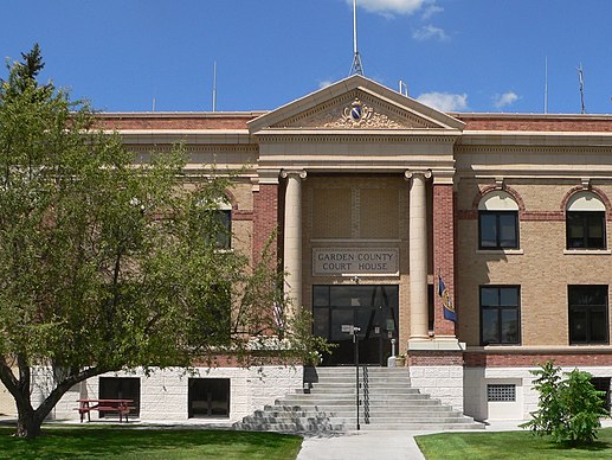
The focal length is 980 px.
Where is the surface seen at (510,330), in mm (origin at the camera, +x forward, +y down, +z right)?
(30618, 3165, 6477)

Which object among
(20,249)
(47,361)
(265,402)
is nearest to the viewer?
(20,249)

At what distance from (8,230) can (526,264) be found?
16737mm

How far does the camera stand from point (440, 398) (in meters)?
28.2

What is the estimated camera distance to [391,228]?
31175mm

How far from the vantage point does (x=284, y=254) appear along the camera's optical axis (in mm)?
29714

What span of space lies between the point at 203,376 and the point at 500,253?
393 inches

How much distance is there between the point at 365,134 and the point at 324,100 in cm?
163

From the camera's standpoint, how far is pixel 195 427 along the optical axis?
85.5 ft

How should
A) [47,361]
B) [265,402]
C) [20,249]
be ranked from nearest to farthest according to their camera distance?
[20,249]
[47,361]
[265,402]

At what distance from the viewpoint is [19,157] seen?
20.4 m

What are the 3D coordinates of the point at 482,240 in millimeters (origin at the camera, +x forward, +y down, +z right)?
(30922, 321, 5627)

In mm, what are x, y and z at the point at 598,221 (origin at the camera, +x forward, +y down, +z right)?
(30835, -285, 9350)

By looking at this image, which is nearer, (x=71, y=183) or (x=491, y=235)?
(x=71, y=183)

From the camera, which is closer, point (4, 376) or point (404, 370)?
point (4, 376)

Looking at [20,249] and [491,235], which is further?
[491,235]

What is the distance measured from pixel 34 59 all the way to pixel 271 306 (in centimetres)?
2625

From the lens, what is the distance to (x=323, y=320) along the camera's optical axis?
31.2 m

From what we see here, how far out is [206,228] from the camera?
22042 mm

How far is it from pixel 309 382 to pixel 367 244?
16.6 feet

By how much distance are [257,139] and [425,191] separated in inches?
214

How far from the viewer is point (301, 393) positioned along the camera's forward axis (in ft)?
91.9

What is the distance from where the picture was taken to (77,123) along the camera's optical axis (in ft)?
70.5
